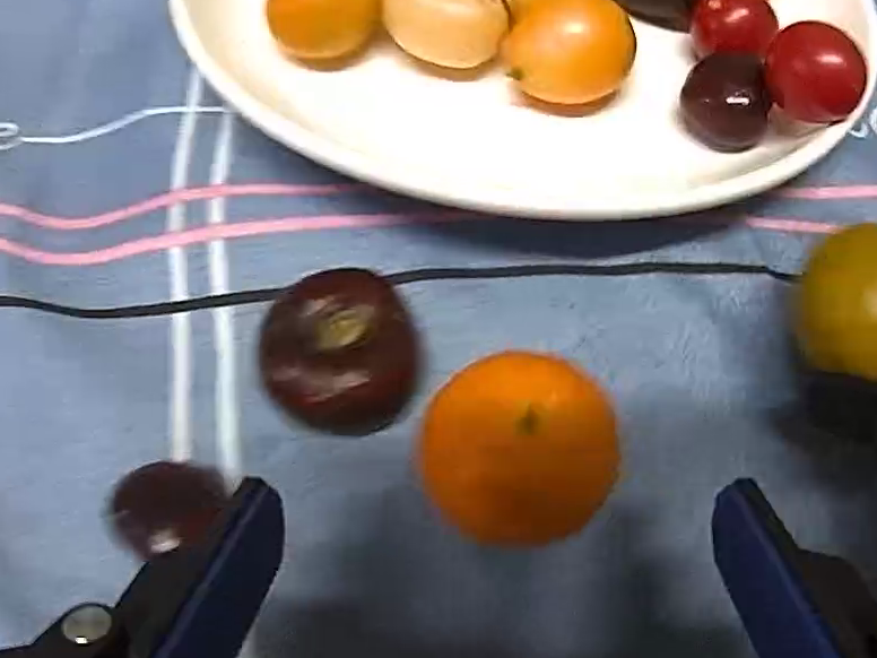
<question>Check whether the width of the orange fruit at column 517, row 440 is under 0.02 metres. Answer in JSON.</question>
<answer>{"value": false}</answer>
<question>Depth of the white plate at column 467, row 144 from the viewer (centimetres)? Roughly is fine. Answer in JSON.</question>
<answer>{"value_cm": 20}</answer>
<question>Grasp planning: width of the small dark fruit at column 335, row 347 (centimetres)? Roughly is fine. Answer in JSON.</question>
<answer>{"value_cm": 4}</answer>
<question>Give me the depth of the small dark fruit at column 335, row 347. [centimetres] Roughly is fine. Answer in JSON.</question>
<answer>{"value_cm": 16}</answer>
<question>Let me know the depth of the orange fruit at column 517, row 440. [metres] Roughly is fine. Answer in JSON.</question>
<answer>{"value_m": 0.14}</answer>
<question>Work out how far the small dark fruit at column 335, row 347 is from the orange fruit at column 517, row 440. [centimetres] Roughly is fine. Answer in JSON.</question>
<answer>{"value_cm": 5}</answer>
